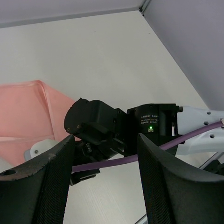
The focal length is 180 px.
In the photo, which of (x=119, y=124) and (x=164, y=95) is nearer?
(x=119, y=124)

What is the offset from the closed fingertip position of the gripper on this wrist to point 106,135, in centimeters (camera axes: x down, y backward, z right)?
(1.7, -12.4, -0.2)

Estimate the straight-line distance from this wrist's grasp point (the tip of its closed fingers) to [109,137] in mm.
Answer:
124

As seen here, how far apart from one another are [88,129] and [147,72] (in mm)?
521

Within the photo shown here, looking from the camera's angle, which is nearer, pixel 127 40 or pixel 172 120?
pixel 172 120

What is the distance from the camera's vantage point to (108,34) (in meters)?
0.72

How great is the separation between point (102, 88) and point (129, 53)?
218 millimetres

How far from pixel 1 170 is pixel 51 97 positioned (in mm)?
229

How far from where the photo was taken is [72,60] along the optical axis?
2.006 ft

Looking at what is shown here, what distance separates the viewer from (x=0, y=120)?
1.503ft

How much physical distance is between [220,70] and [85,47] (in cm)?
53.4

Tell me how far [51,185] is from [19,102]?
47.1cm

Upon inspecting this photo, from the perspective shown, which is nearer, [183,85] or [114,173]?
[114,173]

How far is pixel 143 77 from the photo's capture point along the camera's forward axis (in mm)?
699

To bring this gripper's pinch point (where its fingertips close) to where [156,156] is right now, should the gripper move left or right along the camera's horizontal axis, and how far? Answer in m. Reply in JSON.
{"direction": "right", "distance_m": 0.030}

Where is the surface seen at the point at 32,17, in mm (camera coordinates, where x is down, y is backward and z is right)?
(-331, -623, -275)

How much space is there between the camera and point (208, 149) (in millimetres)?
258

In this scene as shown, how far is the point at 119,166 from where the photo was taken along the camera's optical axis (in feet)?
1.75

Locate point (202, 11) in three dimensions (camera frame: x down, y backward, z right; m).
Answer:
(-0.384, -0.706, 0.345)

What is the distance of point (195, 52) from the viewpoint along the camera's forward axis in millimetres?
784

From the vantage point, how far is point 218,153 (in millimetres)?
667

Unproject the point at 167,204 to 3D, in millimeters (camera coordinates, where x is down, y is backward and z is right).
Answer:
(36, -72, 22)

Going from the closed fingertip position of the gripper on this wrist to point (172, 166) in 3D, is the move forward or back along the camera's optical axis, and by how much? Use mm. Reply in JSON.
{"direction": "back", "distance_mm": 66}

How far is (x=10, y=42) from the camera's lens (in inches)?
21.84

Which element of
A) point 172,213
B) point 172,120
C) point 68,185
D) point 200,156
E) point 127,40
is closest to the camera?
point 172,213

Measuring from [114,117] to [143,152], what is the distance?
158 mm

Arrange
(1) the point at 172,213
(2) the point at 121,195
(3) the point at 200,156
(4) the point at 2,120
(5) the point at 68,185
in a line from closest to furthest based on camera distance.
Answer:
(1) the point at 172,213
(5) the point at 68,185
(4) the point at 2,120
(2) the point at 121,195
(3) the point at 200,156
